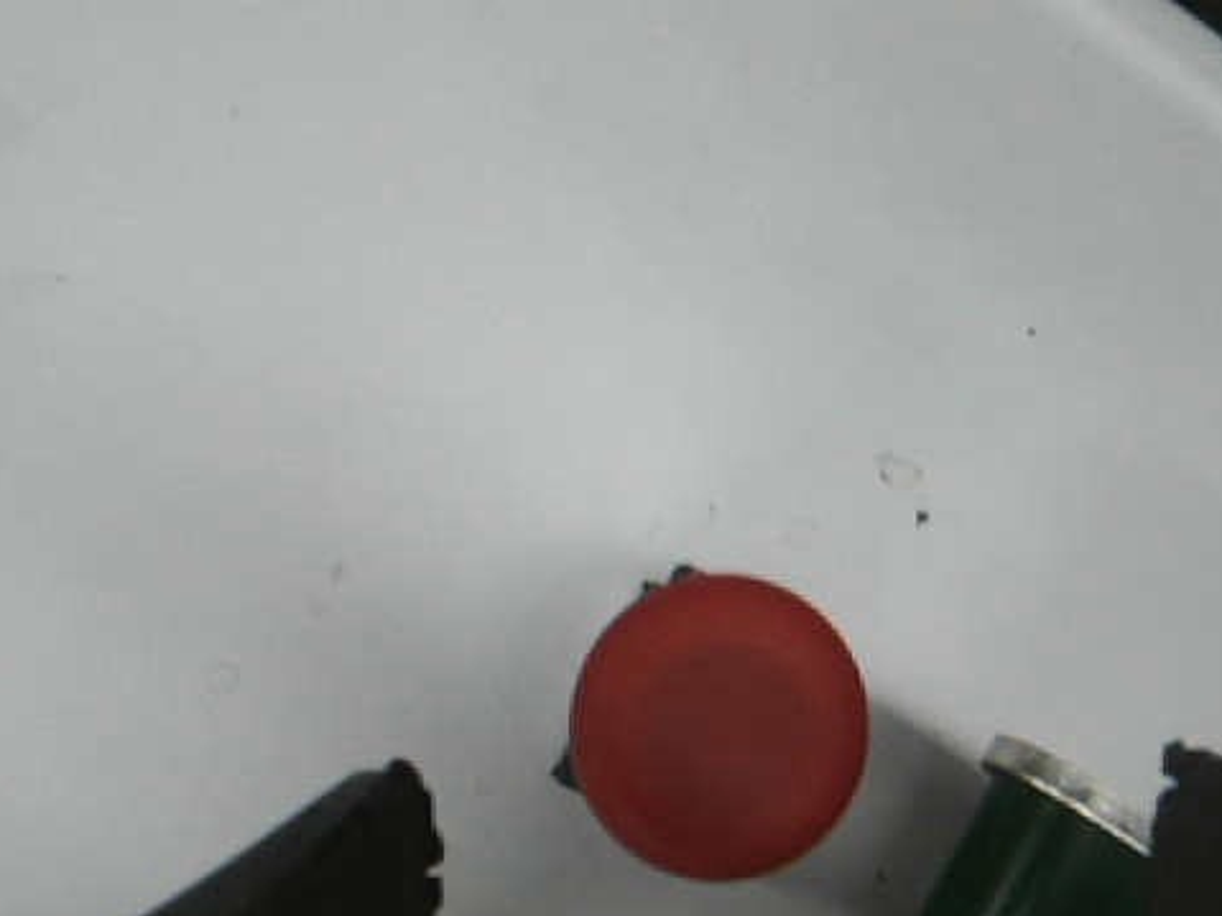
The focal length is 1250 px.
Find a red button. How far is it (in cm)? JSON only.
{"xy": [720, 715], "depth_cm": 15.9}
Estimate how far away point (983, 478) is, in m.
0.249
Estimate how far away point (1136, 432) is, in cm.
25.6
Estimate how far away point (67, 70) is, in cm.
22.4
